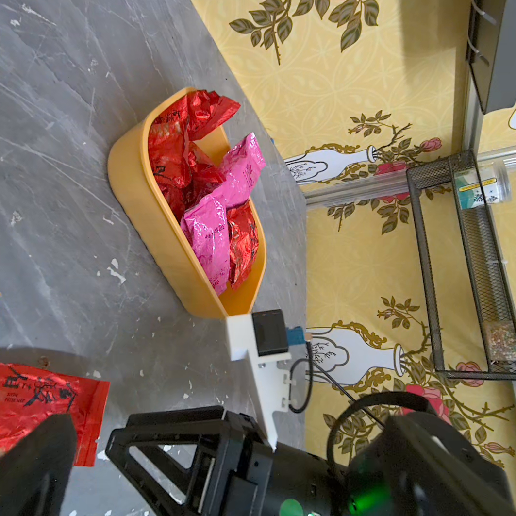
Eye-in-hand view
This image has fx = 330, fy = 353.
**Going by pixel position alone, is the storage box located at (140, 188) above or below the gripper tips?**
above

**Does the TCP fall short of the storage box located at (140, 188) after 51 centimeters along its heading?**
no

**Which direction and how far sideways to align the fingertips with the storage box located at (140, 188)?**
left: 7.3 centimeters

